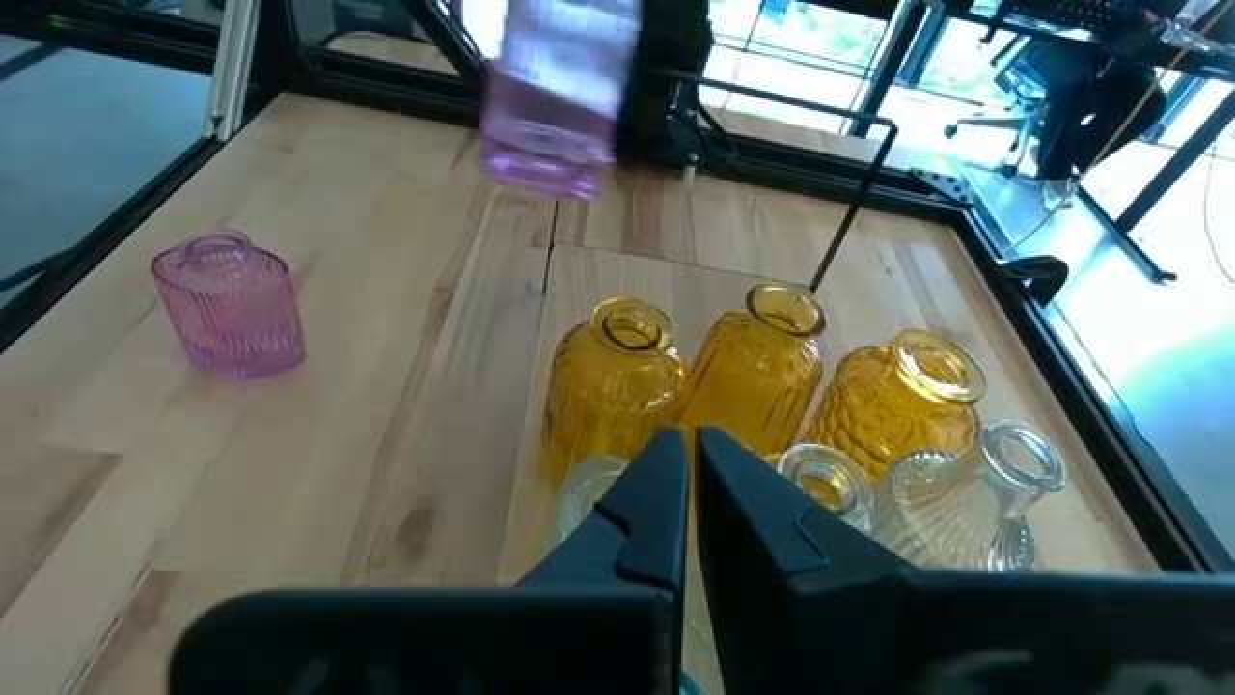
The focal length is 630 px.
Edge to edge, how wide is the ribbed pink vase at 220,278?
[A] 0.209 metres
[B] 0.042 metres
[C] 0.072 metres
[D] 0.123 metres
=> C
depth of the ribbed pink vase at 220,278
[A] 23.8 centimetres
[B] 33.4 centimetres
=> B
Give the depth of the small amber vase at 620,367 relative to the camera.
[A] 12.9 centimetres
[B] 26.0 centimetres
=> B
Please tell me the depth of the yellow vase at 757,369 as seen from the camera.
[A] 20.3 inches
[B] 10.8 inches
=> B
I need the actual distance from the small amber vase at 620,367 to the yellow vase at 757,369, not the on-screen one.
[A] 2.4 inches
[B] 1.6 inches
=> A
